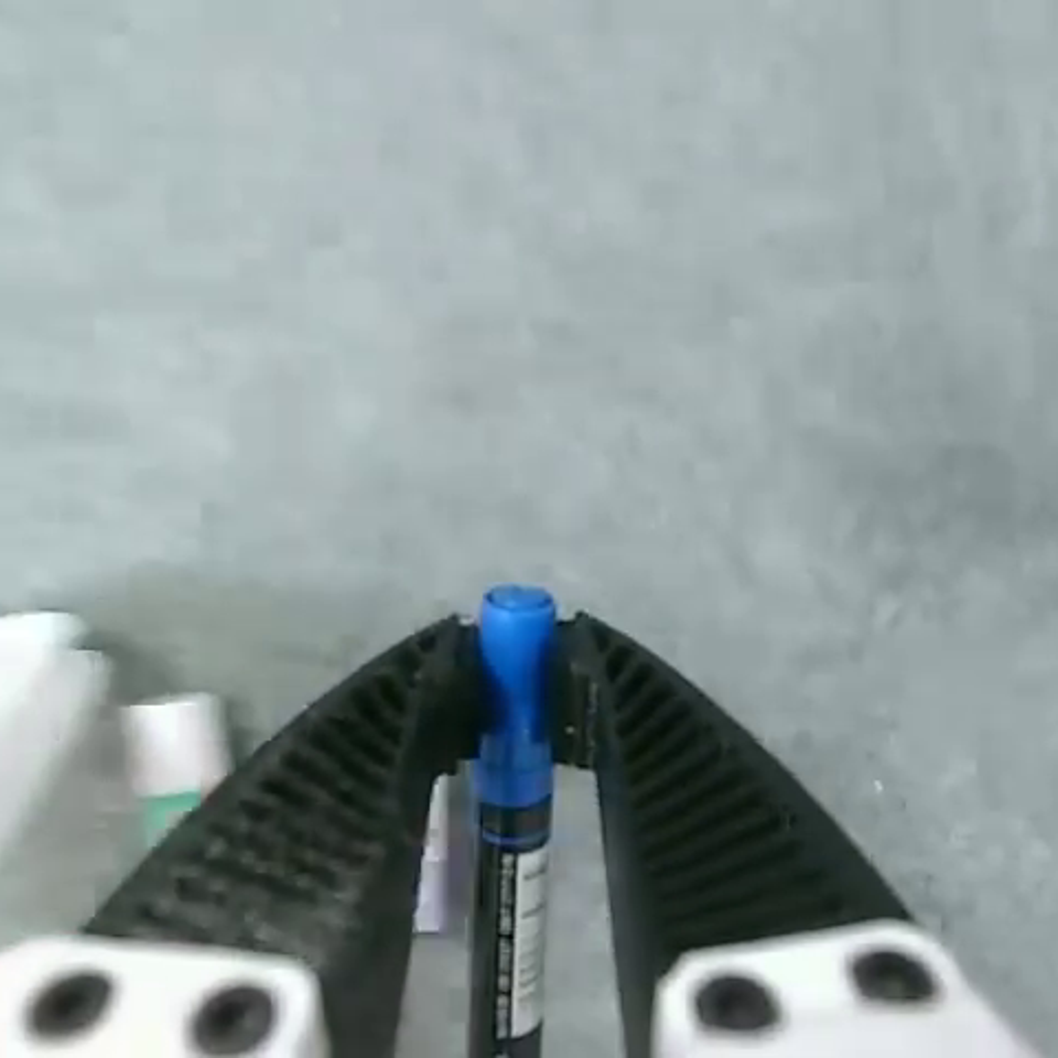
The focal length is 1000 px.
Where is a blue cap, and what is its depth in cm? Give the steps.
Pixel: (516, 616)
Edge pixels: (515, 805), (518, 587)
Apparent span = √((518 - 515)² + (805 - 587)²) = 218 px
Real span ≈ 3.0 cm
Distance from the camera = focal length × real span / apparent span = 1000 × 3.0 / 218 = 13.8 cm
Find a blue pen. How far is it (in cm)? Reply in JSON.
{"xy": [512, 772], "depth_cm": 13.6}
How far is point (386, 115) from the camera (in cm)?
24.8
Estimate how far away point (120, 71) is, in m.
0.256
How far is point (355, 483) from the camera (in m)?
0.249
